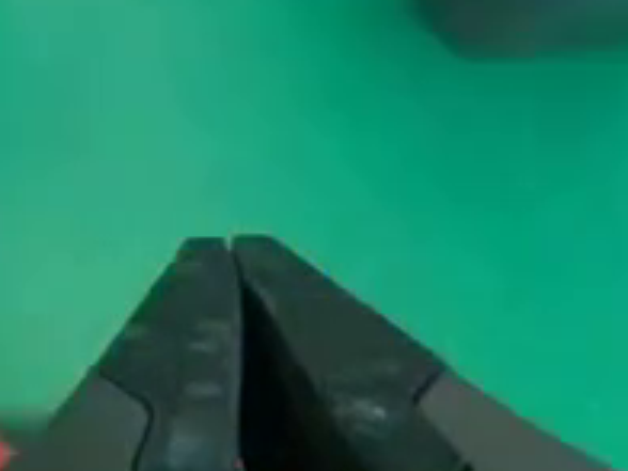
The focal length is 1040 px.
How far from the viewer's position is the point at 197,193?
296 millimetres

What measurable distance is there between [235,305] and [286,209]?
8.47 inches

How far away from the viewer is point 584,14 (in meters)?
0.336

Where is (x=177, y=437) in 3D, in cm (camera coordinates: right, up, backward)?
(-0.9, -1.3, -6.6)

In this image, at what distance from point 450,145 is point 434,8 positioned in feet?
0.147

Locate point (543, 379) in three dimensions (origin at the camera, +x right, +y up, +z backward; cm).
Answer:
(6.3, -4.0, -31.9)

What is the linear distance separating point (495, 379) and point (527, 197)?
6.0 centimetres

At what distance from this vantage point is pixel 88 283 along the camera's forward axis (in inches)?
10.86

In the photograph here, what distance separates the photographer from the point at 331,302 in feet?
0.306

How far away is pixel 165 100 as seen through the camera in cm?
30.2

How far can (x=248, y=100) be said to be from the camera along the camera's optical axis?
1.025 feet

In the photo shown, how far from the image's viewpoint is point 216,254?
10.5cm

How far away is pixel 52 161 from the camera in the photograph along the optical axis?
0.283 meters

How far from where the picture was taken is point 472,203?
0.331 m

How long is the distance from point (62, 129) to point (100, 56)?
0.027 m

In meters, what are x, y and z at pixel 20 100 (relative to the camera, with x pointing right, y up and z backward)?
(-0.084, 0.038, -0.284)
